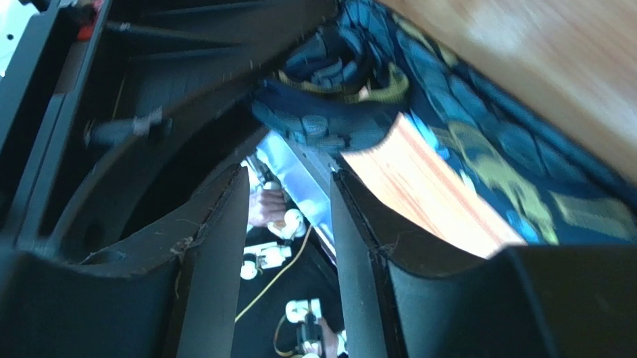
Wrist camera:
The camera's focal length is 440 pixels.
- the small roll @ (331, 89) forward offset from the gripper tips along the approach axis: 2 cm
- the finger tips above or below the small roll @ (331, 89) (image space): Below
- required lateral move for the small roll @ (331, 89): Right
